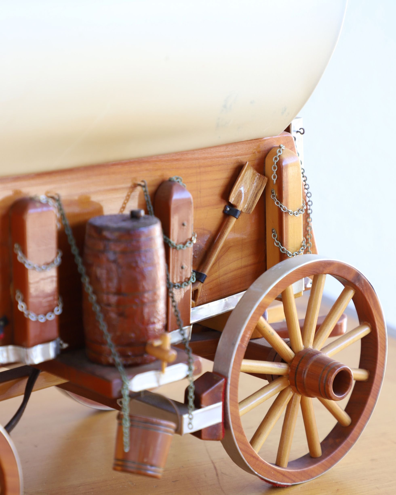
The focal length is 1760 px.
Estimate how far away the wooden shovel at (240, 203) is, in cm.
116.7
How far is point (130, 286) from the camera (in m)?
1.057
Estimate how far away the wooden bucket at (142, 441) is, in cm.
105.0
